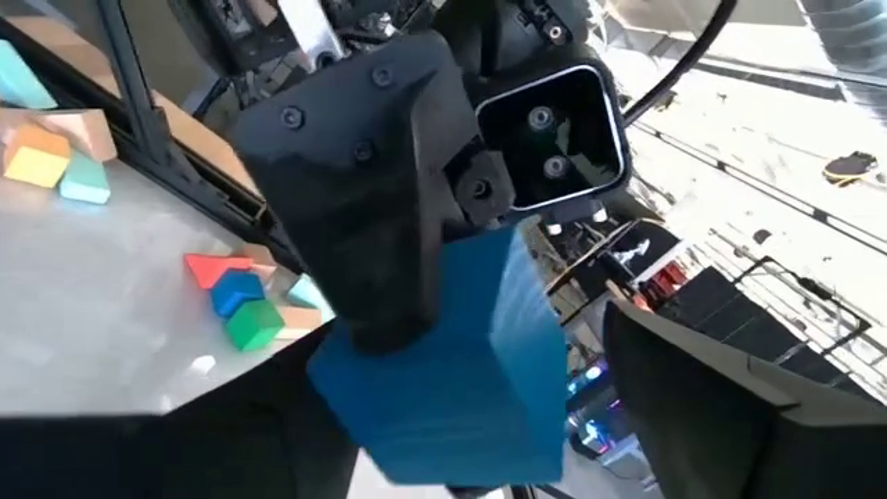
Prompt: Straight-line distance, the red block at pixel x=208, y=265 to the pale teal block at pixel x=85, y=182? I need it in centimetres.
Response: 11.2 centimetres

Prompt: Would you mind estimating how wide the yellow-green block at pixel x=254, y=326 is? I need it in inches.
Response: 1.7 inches

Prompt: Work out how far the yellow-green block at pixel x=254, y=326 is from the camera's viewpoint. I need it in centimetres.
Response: 36.2 centimetres

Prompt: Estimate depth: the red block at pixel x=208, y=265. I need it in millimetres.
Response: 396 millimetres

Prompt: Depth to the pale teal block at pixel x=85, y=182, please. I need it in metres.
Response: 0.356 metres

